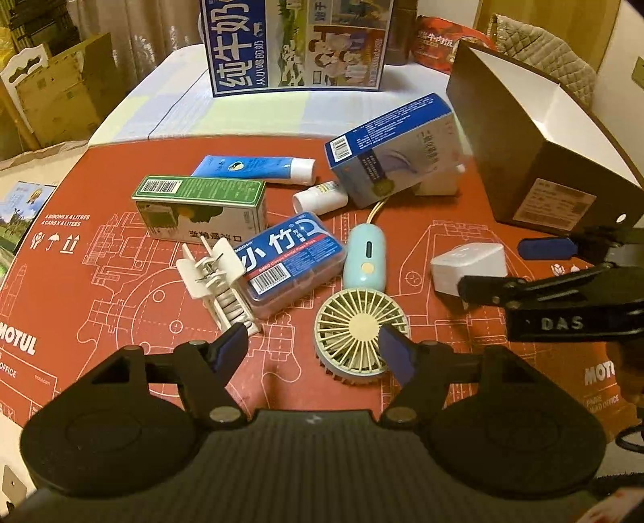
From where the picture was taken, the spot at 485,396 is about 6.0 cm away.
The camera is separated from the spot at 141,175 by 31.8 cm.
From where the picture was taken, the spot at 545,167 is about 21.8 cm away.
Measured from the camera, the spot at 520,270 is 25.8 cm away.
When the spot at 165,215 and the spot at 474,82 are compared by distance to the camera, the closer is the spot at 165,215.
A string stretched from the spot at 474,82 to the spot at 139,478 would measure 50.2 cm.
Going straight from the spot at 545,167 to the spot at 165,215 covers 35.5 cm.
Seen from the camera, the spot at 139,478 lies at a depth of 3.6 cm.
